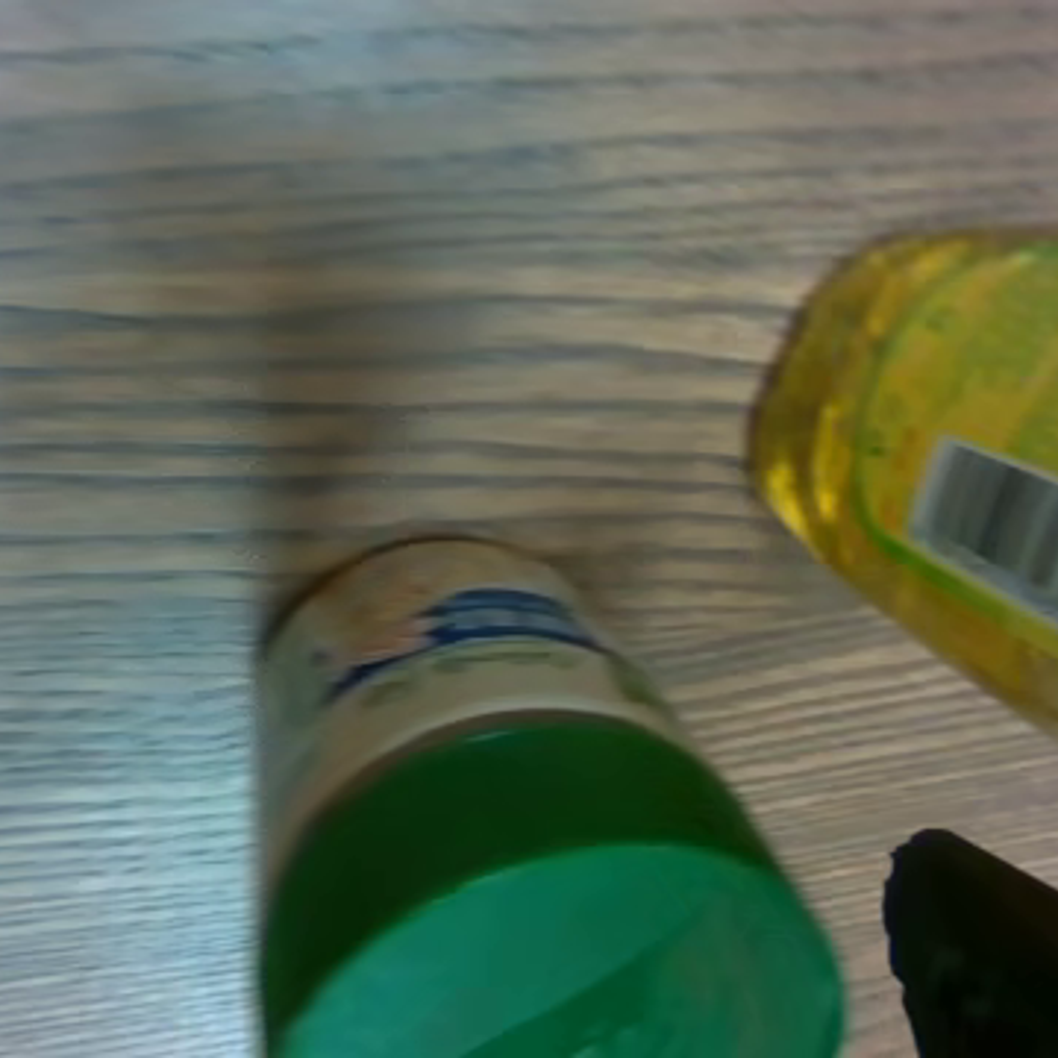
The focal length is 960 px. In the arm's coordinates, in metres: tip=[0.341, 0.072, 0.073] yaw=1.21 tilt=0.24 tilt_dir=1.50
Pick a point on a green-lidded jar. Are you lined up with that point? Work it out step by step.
Green-lidded jar: pixel (536, 906)
Where the gripper would land: (445, 874)
Offset right in the image ≈ 0.008 m
Offset up in the image ≈ -0.001 m
Image right, in the arm's axes = (cos(yaw), sin(yaw)) = (cos(1.21), sin(1.21)) = (0.353, 0.936)
Image up, in the arm's axes = (-sin(yaw), cos(yaw)) = (-0.936, 0.353)
Move = offset right · image right + offset up · image up = 0.008 · (0.353, 0.936) + (-0.001) · (-0.936, 0.353) = (0.004, 0.007) m
Goal = tip + move = (0.341, 0.072) + (0.004, 0.007) = (0.345, 0.079) m
Length of the move = √(0.004² + 0.007²) = 0.008 m
Lined up (within 0.02 m)? 0.008 < 0.02, so yes
